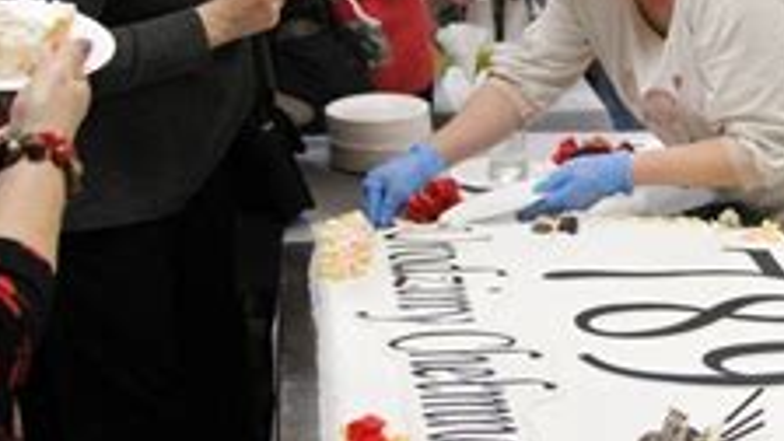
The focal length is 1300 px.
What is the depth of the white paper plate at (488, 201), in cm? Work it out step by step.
Opposite edges: (440, 216), (534, 201)
True size ≈ 10.9 cm
Size in pixels = √((534 - 440)² + (216 - 201)²) = 95 px
Depth = focal length × true size / size in pixels = 1300 × 10.9 / 95 = 149.2 cm
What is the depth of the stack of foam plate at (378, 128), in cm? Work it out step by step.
Opposite edges: (326, 129), (432, 129)
True size ≈ 14.9 cm
Size in pixels = 432 - 326 = 106 px
Depth = focal length × true size / size in pixels = 1300 × 14.9 / 106 = 182.7 cm
